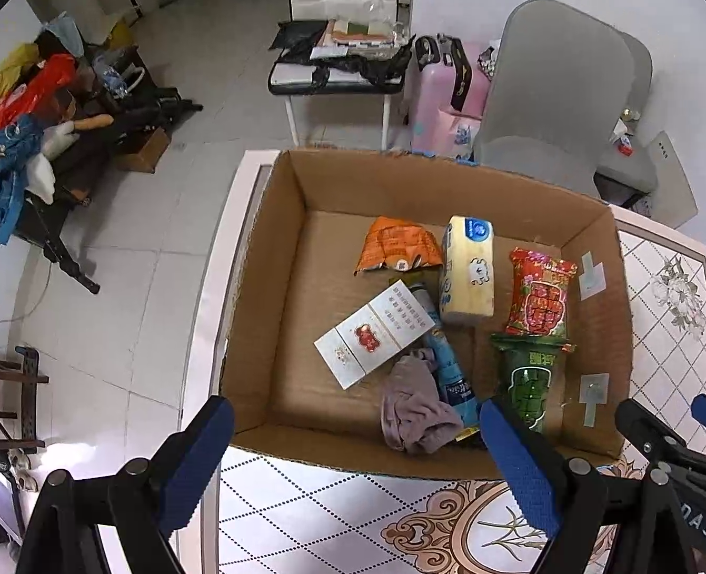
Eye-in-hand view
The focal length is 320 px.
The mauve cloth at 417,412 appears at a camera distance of 0.23 meters.
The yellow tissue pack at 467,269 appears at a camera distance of 0.28 meters.
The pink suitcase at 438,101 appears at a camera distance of 0.89 meters.
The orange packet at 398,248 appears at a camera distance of 0.31 meters.
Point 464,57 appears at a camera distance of 0.81 meters.
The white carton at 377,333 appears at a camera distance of 0.30 meters.
